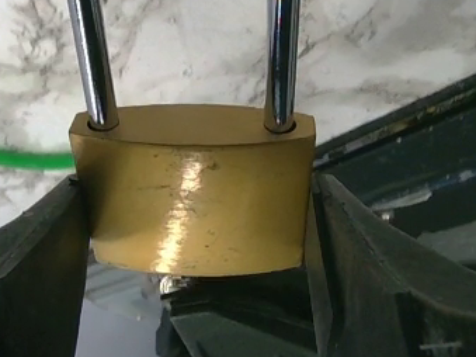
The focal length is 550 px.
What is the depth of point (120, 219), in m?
0.134
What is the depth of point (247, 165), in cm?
12.4
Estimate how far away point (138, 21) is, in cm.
34.7
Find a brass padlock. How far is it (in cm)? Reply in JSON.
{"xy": [195, 190], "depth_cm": 12.7}
